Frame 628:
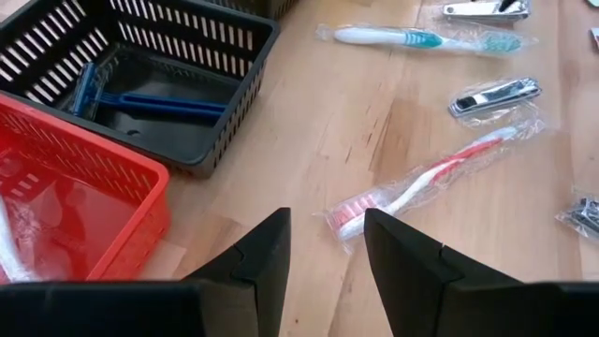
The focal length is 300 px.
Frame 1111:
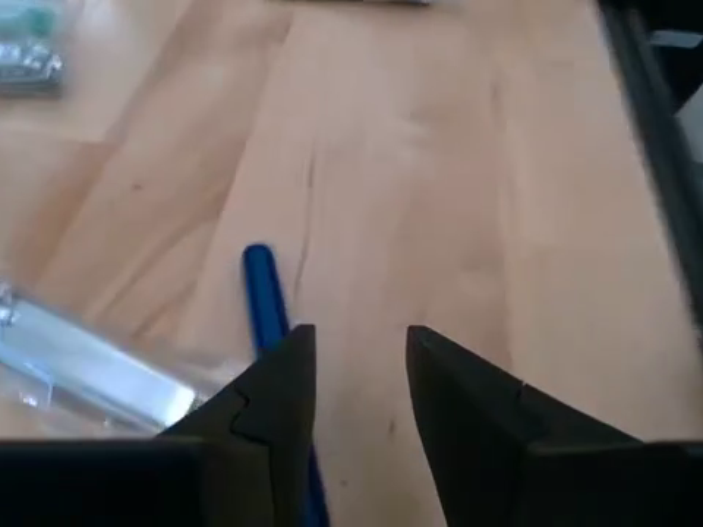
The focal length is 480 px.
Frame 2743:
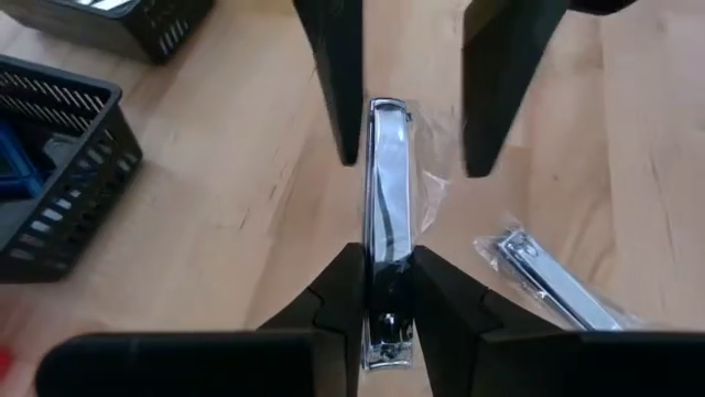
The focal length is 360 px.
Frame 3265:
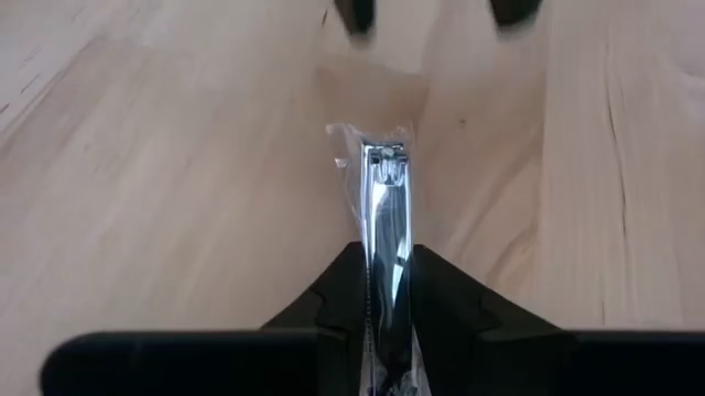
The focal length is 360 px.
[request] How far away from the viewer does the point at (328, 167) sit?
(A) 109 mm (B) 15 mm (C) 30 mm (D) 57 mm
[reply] A
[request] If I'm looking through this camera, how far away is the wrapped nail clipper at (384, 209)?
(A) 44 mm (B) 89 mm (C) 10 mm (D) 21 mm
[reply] B
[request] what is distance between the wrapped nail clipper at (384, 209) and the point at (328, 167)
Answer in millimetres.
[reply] 28 mm.
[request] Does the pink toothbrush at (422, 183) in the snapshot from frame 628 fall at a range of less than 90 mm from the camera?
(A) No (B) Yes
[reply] A
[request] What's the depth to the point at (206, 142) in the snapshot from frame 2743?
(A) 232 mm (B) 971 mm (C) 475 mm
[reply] A
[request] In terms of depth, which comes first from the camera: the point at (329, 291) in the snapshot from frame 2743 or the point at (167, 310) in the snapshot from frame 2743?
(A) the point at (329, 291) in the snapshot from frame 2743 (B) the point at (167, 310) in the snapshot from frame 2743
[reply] A
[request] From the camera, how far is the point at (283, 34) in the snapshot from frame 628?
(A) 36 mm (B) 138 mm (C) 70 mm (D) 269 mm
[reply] D
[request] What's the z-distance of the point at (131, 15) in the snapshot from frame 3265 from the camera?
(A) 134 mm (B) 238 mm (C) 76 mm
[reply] A
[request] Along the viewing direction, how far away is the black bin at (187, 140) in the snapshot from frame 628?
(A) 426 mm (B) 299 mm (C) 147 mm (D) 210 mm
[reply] D
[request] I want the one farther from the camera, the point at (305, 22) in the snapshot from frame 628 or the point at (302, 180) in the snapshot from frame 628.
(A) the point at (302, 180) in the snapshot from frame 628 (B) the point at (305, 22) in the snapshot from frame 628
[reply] B
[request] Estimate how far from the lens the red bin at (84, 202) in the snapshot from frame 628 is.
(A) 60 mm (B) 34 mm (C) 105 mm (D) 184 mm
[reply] D
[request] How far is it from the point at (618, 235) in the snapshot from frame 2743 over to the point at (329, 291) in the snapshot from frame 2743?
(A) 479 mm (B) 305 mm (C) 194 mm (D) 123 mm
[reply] C
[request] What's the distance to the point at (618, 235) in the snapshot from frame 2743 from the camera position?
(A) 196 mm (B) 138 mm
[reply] A
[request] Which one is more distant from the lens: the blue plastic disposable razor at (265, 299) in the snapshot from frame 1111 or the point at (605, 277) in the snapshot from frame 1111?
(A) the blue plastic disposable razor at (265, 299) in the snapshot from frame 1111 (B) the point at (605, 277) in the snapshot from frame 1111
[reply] B
